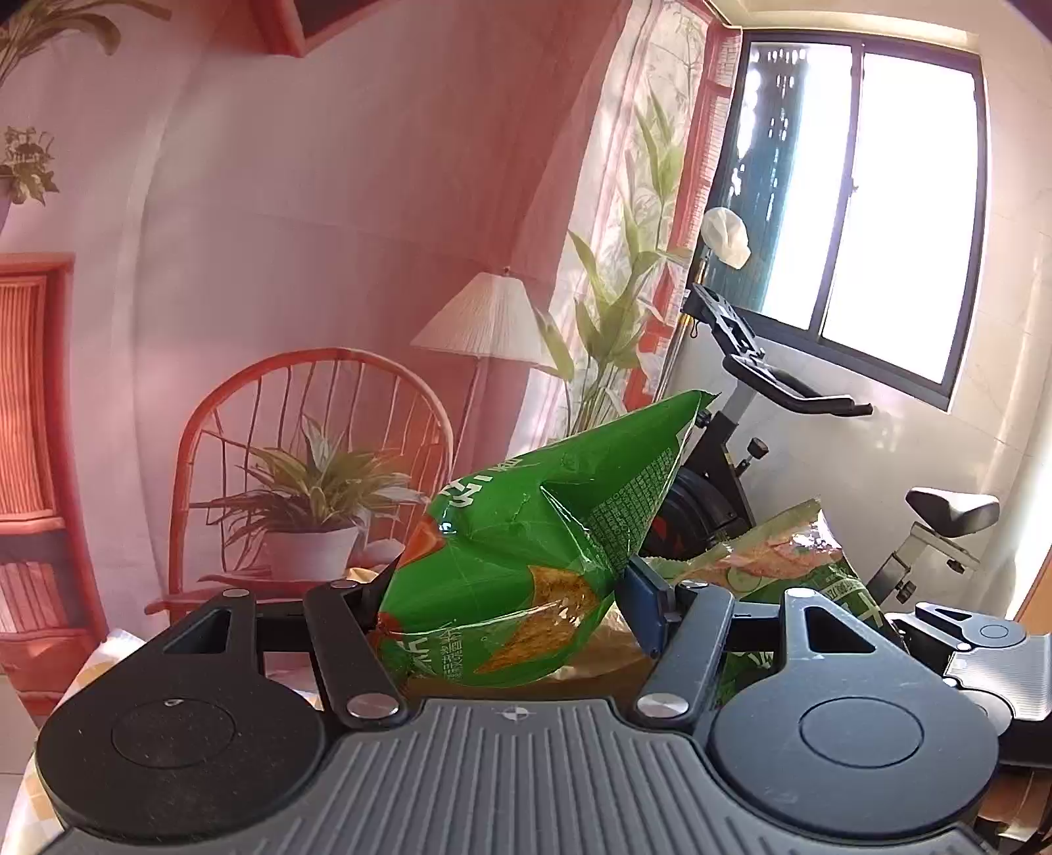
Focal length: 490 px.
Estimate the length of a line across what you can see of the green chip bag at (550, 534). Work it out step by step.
Physical span: about 5.2 cm
Opposite edges: (450, 484), (622, 571)
Span in pixels = sqrt((622 - 450)^2 + (571 - 484)^2) = 193 px
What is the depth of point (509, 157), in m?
0.59
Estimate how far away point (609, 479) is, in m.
0.13
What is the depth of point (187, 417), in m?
0.46
